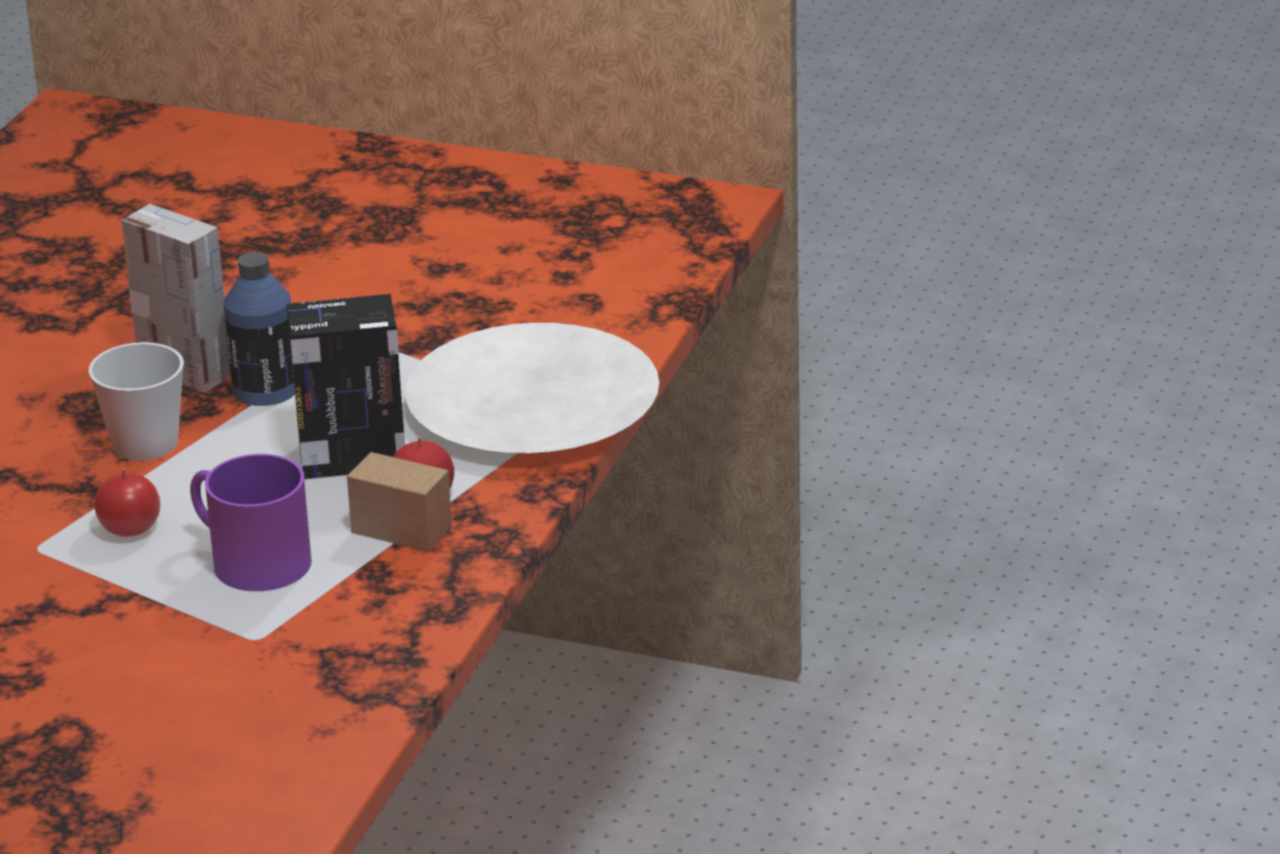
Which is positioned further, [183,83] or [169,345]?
[183,83]

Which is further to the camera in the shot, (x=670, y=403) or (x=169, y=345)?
(x=670, y=403)

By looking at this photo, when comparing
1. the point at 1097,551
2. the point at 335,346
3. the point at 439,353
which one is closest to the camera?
the point at 335,346

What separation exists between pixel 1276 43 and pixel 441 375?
247.4cm

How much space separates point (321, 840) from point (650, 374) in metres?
0.75

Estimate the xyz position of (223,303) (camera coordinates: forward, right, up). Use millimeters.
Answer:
(3584, -405, 120)

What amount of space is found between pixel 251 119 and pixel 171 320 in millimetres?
587

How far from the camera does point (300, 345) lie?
3419 mm

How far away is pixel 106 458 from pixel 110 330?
0.25 metres

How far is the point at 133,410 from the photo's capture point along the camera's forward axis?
3493mm

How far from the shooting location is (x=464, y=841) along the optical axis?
13.334 ft

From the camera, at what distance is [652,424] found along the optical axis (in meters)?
4.19

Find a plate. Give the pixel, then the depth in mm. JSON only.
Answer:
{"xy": [531, 387], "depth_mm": 3621}

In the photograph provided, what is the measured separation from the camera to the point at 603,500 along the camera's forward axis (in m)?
4.26

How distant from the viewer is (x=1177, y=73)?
5.65 metres

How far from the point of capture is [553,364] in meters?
3.66

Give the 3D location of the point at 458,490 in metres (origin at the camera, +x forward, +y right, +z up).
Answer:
(3.470, -0.171, -0.060)

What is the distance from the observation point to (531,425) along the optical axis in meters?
3.56
